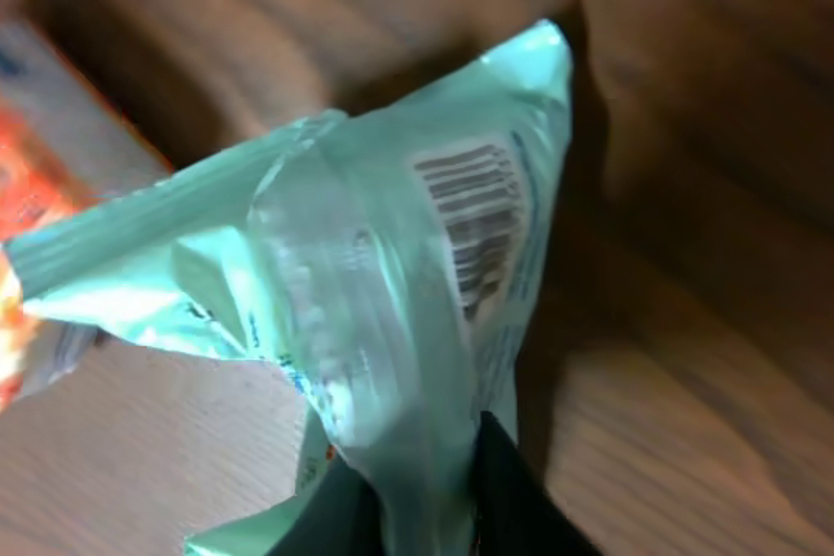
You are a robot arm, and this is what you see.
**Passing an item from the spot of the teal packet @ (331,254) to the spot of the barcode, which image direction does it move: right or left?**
right

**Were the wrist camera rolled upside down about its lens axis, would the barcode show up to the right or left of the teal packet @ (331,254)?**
left

